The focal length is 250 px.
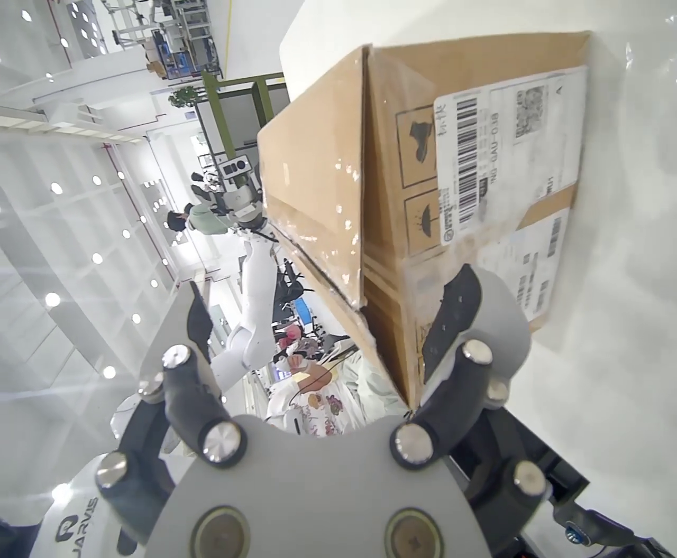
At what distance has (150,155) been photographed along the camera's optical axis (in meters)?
5.784

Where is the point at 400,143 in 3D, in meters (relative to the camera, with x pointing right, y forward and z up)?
(0.030, 0.107, 0.054)

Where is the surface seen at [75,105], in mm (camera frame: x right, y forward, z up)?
(-5035, 4506, 3235)

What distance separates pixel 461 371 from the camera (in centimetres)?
6.9

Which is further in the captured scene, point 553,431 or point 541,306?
point 553,431

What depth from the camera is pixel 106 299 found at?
15.641ft

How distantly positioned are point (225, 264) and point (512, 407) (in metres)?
6.701

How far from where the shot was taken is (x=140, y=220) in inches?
238.77

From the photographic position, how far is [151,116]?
17.911 ft

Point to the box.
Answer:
(318, 175)

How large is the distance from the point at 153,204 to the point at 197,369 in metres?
7.504

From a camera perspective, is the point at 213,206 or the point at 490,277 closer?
the point at 490,277

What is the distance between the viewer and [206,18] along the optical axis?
410.3 cm

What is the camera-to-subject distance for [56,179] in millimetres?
4339

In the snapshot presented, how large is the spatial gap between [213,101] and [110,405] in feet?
17.573

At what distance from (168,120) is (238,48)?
3.391m

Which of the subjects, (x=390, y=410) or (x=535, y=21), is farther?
(x=390, y=410)

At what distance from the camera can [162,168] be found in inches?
227.36
